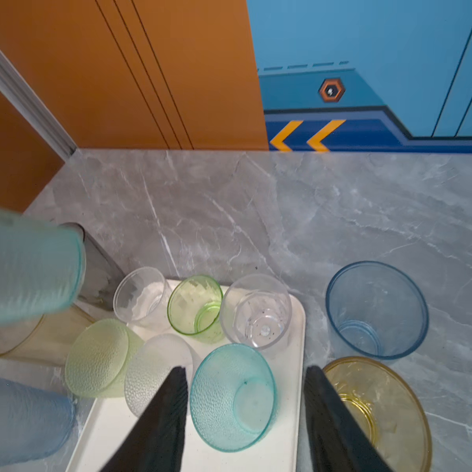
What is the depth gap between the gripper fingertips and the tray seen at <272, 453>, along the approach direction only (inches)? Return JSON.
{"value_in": 3.8}
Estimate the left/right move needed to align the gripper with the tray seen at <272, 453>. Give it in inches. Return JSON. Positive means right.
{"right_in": 1.1}
